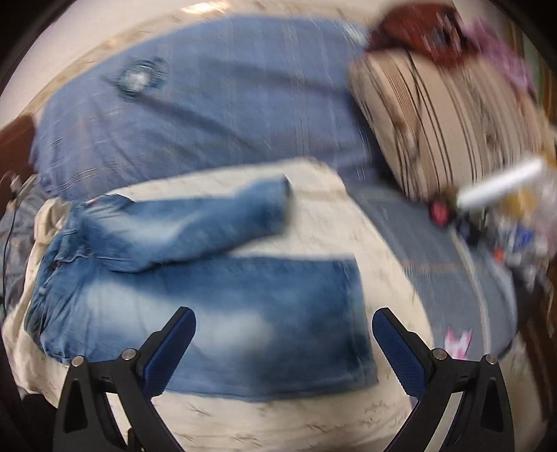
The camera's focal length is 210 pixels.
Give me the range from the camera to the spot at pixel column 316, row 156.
roughly 46.5 centimetres
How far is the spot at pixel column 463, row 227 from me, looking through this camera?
roughly 33.0 centimetres
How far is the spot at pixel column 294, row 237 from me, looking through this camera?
roughly 30.3 centimetres
